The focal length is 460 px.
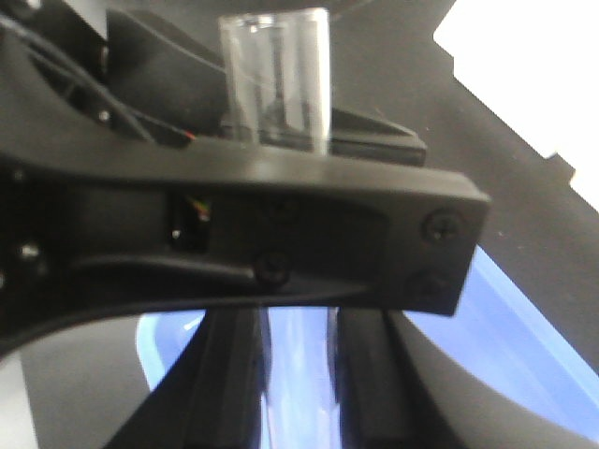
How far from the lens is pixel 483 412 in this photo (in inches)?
2.49

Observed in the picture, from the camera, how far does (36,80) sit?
0.228 ft

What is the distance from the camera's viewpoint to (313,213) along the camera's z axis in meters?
0.066

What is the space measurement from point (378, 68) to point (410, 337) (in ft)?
1.471

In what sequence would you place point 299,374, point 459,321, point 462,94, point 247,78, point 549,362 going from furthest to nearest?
point 462,94, point 459,321, point 549,362, point 299,374, point 247,78

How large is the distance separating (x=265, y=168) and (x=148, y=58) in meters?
0.081

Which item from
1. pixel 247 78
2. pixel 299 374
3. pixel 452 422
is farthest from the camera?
pixel 299 374

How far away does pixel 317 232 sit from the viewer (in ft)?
0.221

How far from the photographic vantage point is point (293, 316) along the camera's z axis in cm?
11.0

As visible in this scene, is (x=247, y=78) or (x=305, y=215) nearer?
(x=305, y=215)

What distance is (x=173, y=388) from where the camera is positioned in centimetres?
7.5

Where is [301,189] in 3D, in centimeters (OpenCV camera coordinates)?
(0.0, -0.3, 6.4)

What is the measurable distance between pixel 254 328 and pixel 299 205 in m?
0.035

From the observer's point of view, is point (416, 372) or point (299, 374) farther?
point (299, 374)

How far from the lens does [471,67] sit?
0.397 metres

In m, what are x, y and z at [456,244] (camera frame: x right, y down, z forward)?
(0.024, 0.005, 0.070)

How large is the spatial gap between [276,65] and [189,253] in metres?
0.039

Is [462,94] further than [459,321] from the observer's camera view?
Yes

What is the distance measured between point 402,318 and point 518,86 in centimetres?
34.7

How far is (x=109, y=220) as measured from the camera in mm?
61

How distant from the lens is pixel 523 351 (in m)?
0.327

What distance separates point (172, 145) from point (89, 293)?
0.077 m

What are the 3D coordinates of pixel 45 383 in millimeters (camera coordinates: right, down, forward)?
(-203, 139, 377)
